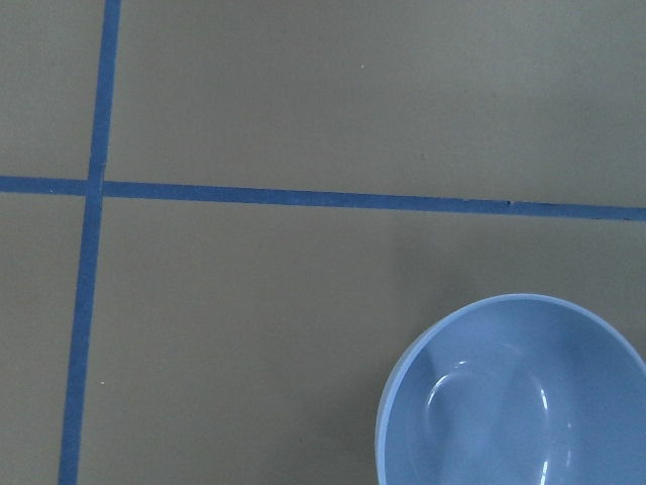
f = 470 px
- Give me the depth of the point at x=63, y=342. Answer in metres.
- About 0.267m.
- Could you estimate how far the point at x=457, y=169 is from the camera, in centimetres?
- About 31.2cm.
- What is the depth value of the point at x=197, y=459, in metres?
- About 0.268m.
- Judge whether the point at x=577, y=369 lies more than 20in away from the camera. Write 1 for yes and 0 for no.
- 0
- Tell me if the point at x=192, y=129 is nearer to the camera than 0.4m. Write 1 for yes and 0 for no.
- 1
